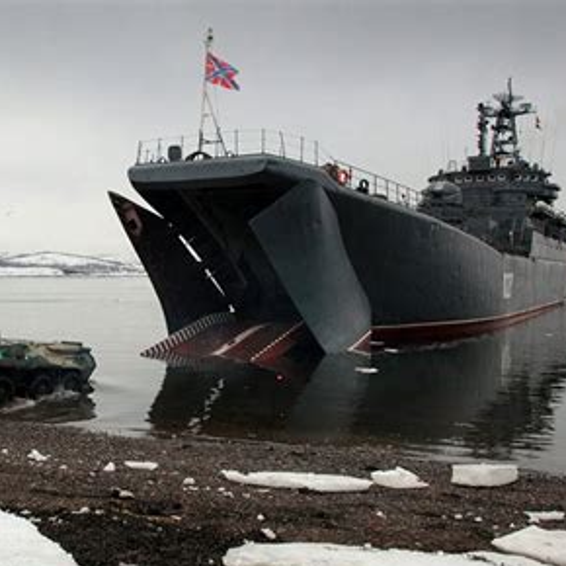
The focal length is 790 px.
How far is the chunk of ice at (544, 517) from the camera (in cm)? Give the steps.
Opposite edges: (525, 515), (565, 514)
Physical size ≈ 33.2 cm
Size in the image = √((565 - 525)² + (515 - 514)²) = 40 px
Depth = focal length · physical size / size in the image = 790 · 33.2 / 40 = 655.7 cm
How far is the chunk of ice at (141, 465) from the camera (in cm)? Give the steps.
Opposite edges: (123, 464), (159, 465)
Physical size ≈ 36.0 cm
Size in the image = √((159 - 123)² + (465 - 464)²) = 36 px
Depth = focal length · physical size / size in the image = 790 · 36.0 / 36 = 790.0 cm
